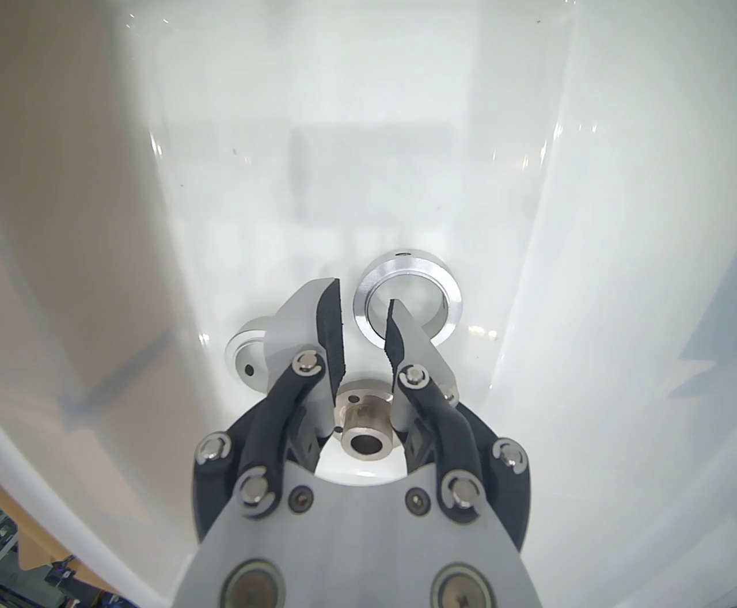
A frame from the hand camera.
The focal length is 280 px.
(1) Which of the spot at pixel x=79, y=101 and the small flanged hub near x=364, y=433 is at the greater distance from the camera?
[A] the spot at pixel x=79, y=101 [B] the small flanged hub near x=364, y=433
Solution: B
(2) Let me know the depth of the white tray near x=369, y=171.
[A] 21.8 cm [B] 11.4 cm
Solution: B
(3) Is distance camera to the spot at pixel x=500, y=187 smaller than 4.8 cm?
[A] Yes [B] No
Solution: B
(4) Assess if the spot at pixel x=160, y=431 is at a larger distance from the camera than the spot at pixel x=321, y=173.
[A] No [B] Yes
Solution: B
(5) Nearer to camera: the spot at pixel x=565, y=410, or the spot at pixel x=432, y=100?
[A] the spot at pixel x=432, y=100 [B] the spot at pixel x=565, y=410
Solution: A
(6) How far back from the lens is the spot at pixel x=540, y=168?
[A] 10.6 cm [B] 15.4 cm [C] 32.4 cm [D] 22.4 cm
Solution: A
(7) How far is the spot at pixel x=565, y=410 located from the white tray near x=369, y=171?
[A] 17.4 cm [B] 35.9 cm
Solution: A
